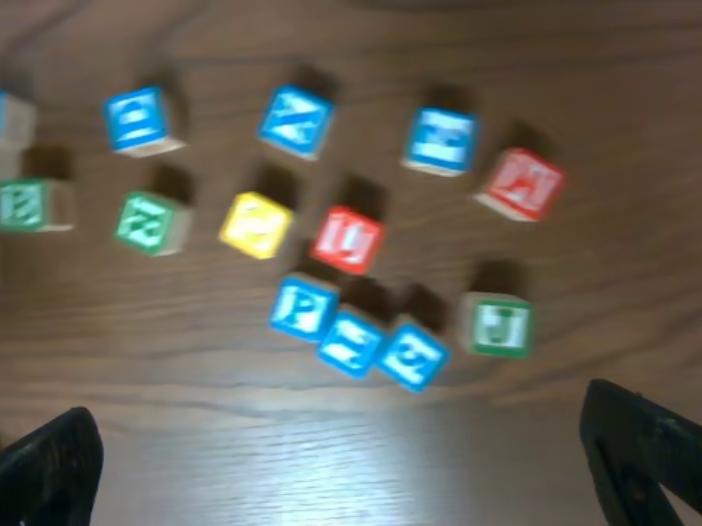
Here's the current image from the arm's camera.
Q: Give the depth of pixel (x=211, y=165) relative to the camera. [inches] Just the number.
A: 11.6
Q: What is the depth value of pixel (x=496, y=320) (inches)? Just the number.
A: 10.3
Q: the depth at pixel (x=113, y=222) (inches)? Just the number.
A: 11.8
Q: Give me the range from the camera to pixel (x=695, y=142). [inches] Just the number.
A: 11.0
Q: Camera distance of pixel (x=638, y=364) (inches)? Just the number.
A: 11.4
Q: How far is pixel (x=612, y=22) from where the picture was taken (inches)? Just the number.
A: 10.9
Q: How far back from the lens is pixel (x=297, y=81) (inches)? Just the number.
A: 11.3
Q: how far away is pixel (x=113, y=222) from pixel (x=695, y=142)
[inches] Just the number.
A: 13.9
